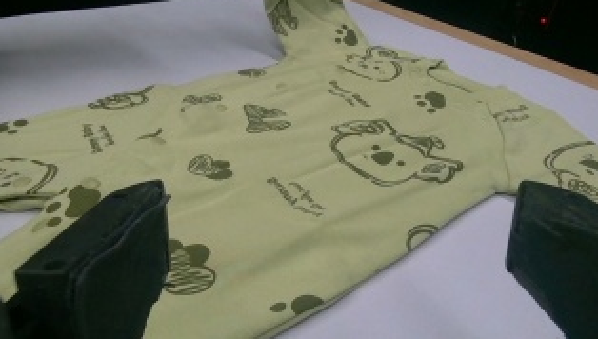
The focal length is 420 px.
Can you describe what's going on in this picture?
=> A light green garment printed with animal faces, paw prints, hearts and small lettering is spread out on a white surface. Two dark gripper fingers reach in from the left and right near the bottom of the view. The background beyond the table edge is dark, with a small red light at the upper right.
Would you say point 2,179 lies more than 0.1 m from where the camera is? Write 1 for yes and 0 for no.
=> 1
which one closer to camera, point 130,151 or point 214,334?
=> point 214,334
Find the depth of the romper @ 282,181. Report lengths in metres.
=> approximately 0.252 m
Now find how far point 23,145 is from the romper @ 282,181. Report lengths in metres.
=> approximately 0.176 m
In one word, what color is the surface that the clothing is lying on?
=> White
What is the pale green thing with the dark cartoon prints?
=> It is a piece of clothing that looks like a baby's onesie.
